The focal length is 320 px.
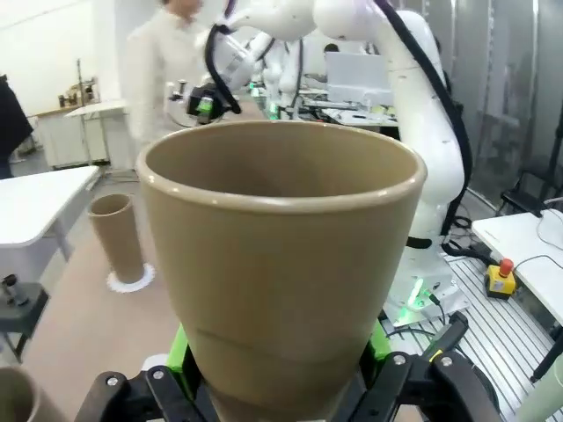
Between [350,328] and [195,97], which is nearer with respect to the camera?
[350,328]

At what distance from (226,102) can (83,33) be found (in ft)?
13.648

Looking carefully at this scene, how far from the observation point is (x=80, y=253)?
2.055 feet

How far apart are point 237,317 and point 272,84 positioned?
8.544 feet

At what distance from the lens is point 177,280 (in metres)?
0.073

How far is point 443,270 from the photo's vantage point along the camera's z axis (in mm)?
693

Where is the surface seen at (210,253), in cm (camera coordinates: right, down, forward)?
(-1.4, 0.8, 6.2)

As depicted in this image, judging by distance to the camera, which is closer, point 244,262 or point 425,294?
point 244,262

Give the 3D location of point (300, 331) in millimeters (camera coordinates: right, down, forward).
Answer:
(5, 27, 71)

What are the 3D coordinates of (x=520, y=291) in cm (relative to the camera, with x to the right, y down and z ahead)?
(68.7, 21.9, 70.6)

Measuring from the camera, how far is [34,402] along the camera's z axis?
0.183 meters

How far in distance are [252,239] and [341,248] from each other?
1.7 centimetres

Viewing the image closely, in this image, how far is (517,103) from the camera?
2235 millimetres

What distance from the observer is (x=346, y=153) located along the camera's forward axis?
0.109 metres

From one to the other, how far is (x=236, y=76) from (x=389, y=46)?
0.413m

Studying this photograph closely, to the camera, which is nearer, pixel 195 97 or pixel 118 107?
pixel 195 97

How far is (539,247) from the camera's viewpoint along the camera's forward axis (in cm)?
78.1

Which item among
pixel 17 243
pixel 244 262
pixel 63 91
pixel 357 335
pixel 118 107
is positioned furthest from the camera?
pixel 63 91

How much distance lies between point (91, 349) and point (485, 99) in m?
3.608

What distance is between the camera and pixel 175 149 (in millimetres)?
95

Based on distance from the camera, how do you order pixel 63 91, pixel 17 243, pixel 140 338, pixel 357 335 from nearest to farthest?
1. pixel 357 335
2. pixel 140 338
3. pixel 17 243
4. pixel 63 91

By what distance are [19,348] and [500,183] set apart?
13.230 feet

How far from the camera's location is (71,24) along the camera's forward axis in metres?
3.060
